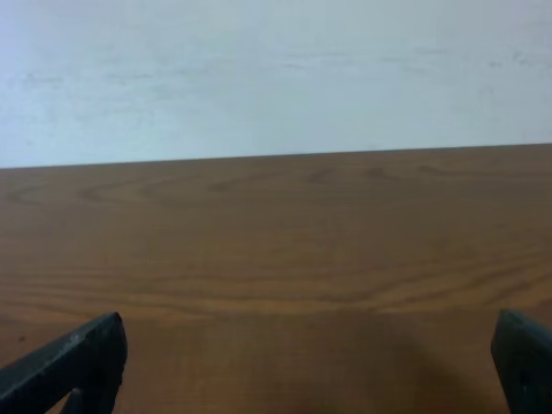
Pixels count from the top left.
1. Pixel (516, 292) and pixel (300, 123): which of them is farther from the lens?
pixel (300, 123)
2. Need to know the nearer one: pixel (328, 48) or pixel (444, 322).
Pixel (444, 322) is nearer.
3. What's the distance from my viewpoint to pixel (544, 314)?
Approximately 28.6 cm.
